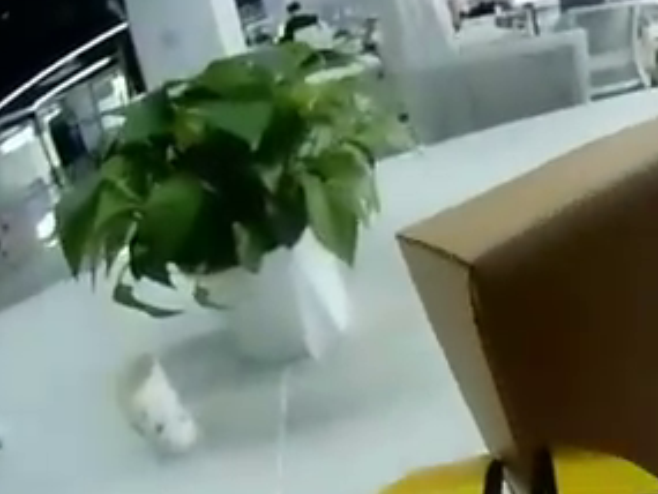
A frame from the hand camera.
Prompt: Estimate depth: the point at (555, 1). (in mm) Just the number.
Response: 2831

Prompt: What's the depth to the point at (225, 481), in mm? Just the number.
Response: 393

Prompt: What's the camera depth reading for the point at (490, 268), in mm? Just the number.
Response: 77

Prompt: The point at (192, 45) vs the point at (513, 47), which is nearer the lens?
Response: point at (513, 47)

